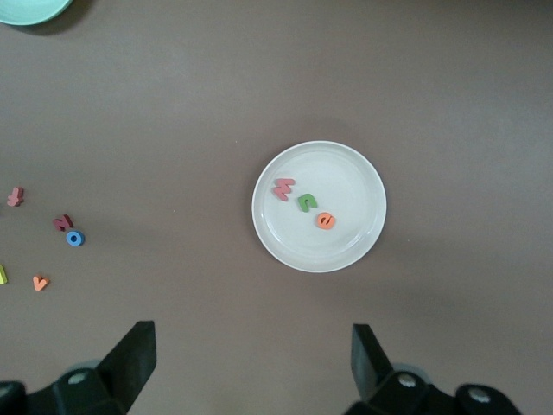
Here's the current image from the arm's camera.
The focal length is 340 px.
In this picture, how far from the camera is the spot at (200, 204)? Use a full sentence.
From the viewpoint of this photo, the spot at (200, 204) is 20.8 in away.

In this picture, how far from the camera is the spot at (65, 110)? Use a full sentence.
From the viewpoint of this photo, the spot at (65, 110) is 20.1 in away.

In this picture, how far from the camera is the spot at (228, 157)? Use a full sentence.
From the viewpoint of this photo, the spot at (228, 157) is 20.2 in away.

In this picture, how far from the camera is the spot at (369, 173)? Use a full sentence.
From the viewpoint of this photo, the spot at (369, 173) is 19.2 in away.

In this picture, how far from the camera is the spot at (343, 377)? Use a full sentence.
From the viewpoint of this photo, the spot at (343, 377) is 22.3 in away.

